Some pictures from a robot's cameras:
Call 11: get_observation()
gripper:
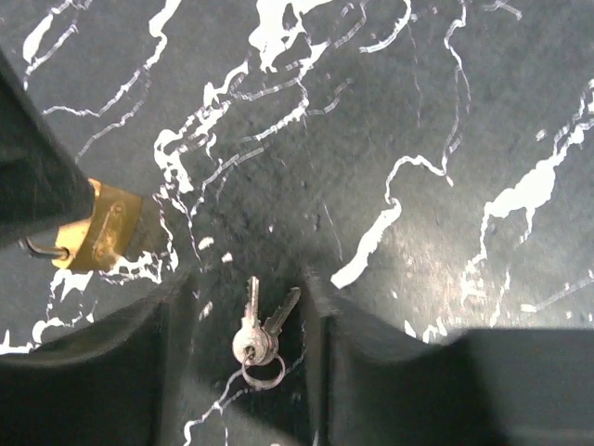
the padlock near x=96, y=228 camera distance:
15.6 cm.
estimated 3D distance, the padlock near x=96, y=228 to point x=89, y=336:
8.8 cm.
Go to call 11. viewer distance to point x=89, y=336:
8.0 cm.
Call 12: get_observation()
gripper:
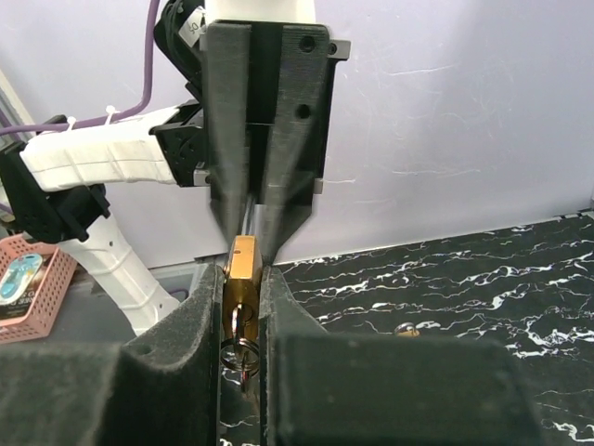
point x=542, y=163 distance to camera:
78.8 cm.
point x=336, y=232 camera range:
87.8 cm.
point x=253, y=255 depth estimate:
13.6 cm.
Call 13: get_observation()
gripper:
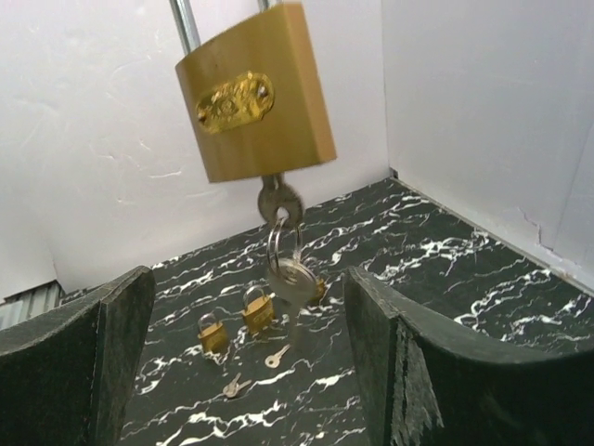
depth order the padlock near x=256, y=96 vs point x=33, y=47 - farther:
Point x=33, y=47.
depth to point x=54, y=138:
62.6 cm.
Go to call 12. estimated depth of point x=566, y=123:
74.2 cm.
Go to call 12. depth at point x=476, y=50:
66.2 cm.
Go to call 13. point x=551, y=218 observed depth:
60.0 cm.
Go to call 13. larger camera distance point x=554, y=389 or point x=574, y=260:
Point x=574, y=260.
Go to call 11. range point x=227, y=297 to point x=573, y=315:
12.9 cm.
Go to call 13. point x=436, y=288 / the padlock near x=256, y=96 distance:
53.6 cm.
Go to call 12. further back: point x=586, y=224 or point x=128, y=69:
Point x=586, y=224.
